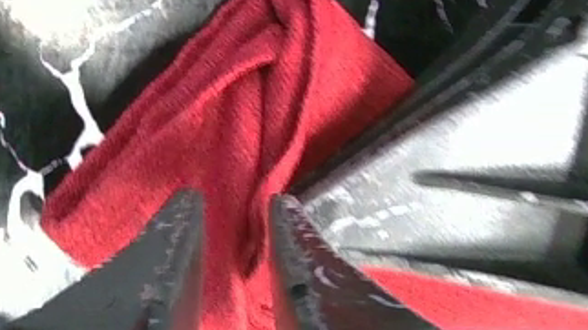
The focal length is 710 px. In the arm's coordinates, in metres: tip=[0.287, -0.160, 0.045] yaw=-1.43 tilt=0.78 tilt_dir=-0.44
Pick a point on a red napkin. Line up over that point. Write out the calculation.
Red napkin: pixel (280, 79)
Where the gripper would land: (211, 190)
Offset right in the picture: about 0.017 m
Offset up in the picture: about 0.024 m
Picture right, in the arm's axes = (cos(yaw), sin(yaw)) = (cos(-1.43), sin(-1.43)) = (0.140, -0.990)
Picture up, in the arm's axes = (-sin(yaw), cos(yaw)) = (0.990, 0.140)
Move = offset right * picture right + offset up * picture up = 0.017 * (0.140, -0.990) + 0.024 * (0.990, 0.140) = (0.026, -0.013) m
Goal = tip + move = (0.287, -0.160) + (0.026, -0.013) = (0.313, -0.173) m
Distance to move = sqrt(0.026^2 + (-0.013)^2) = 0.029 m
Already lined up (within 0.02 m)? 0.029 >= 0.02, so no
